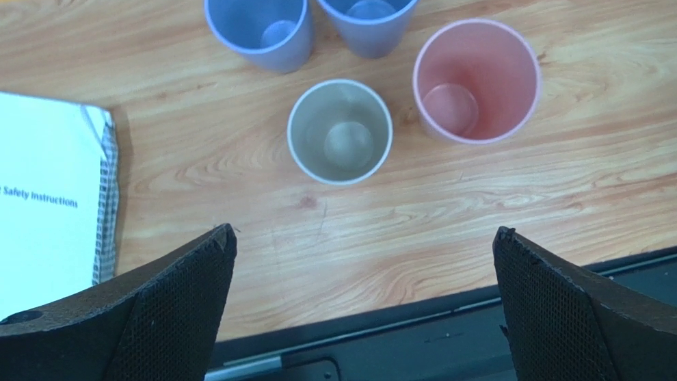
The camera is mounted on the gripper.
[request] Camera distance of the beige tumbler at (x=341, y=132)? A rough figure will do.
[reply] about 435 mm
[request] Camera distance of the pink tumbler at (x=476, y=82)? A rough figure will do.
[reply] about 392 mm
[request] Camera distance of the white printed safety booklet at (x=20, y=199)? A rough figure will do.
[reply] about 458 mm
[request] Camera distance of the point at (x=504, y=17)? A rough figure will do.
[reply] about 421 mm
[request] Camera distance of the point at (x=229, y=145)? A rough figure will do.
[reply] about 447 mm
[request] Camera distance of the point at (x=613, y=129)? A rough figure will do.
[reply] about 411 mm
